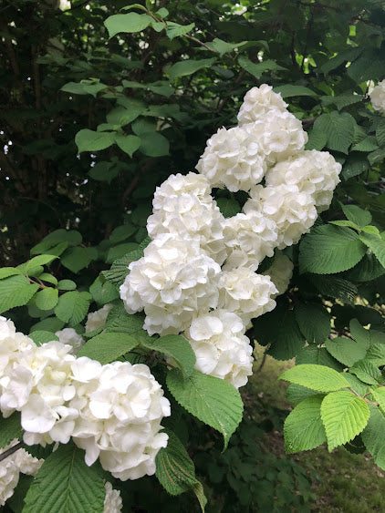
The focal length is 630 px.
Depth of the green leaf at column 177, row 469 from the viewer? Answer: Somewhere near 40.0 centimeters.
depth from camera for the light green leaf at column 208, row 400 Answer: Around 40.1 centimeters.
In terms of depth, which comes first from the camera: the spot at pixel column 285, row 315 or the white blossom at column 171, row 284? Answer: That would be the white blossom at column 171, row 284.
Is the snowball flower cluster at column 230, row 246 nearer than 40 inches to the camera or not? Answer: Yes.
